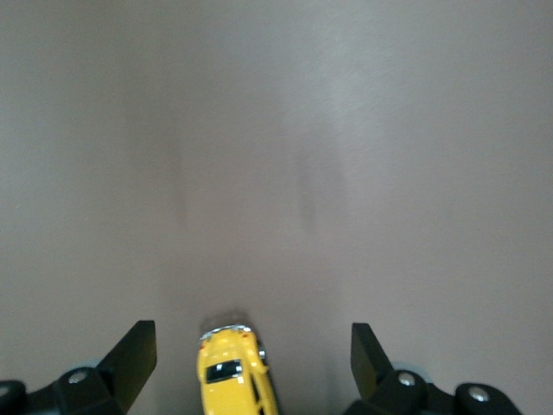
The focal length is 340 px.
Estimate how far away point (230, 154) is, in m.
0.247
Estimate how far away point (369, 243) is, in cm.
23.2
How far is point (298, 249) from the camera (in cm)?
23.8
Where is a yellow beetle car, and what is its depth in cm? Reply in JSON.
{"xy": [233, 369], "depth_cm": 21.5}
